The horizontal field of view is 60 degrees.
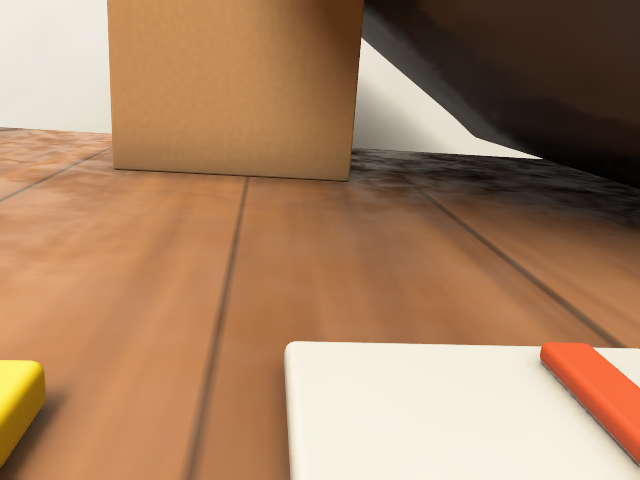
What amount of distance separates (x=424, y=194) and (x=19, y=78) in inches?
29.83

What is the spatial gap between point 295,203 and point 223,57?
0.421 ft

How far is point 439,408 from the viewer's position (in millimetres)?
124

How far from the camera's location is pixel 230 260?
0.769 ft

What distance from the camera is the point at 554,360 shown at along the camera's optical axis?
5.54 inches

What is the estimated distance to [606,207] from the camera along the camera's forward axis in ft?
1.326

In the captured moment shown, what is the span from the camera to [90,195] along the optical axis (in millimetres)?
329

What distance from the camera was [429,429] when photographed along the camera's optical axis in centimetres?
11.6

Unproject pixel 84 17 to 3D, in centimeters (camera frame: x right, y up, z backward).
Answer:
(-36.5, 34.5, -85.6)

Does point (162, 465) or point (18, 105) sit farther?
point (18, 105)

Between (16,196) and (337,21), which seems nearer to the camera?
(16,196)

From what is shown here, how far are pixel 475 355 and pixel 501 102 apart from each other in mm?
404

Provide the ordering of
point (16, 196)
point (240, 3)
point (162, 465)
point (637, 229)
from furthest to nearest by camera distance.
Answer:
point (240, 3)
point (637, 229)
point (16, 196)
point (162, 465)

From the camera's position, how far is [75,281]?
7.90 inches

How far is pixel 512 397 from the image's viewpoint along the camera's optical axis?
0.429 feet

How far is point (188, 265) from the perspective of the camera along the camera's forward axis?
0.738 ft

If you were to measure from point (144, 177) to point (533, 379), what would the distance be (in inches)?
12.56

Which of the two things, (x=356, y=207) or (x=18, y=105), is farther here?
(x=18, y=105)

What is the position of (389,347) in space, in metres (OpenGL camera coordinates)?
(0.019, -0.029, -0.151)

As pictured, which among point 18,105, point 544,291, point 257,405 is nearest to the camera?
point 257,405

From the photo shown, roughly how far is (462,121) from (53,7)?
2.121 ft

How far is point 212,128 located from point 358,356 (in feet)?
0.982

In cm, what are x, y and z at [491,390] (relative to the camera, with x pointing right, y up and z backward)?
(4.1, -3.6, -13.3)
